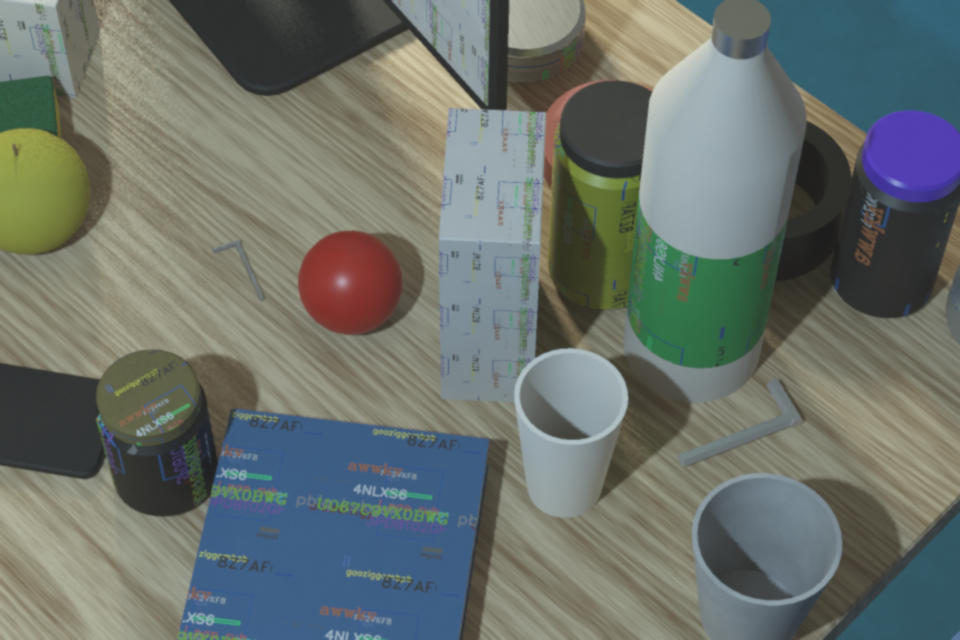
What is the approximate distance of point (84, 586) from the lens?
1317mm

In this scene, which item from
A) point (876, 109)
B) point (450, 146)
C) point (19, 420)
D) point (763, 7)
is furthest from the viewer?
point (876, 109)

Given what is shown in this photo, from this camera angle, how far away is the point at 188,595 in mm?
1278

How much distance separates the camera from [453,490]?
1.318 meters

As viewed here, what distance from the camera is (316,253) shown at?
138.3 centimetres

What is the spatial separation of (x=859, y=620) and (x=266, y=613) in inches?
40.82

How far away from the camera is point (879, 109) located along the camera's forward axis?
8.335 ft

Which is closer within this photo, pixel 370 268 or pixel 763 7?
pixel 763 7

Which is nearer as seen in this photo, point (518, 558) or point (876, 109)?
point (518, 558)

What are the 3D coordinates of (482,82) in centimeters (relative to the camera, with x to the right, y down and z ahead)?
(0.2, -14.9, 137.8)

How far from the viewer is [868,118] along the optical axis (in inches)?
99.72

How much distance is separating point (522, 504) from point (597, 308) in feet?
0.494

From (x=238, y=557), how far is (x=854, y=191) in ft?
1.434

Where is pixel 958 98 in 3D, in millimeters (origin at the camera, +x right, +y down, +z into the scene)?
(555, -257, 2551)

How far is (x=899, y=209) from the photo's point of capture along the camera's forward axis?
1.330 metres

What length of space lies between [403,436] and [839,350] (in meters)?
0.293

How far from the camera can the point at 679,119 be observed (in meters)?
1.200
